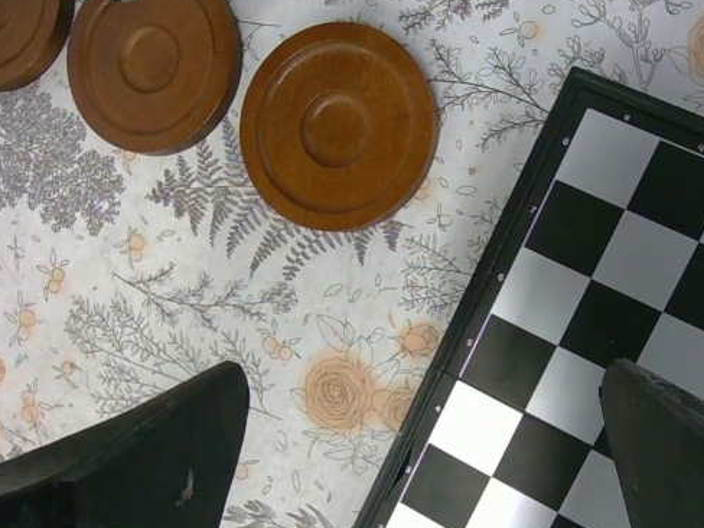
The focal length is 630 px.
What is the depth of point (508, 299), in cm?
30.3
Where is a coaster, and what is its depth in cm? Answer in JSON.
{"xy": [338, 133], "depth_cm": 33.3}
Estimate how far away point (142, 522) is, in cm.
9.6
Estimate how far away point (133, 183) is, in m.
0.372
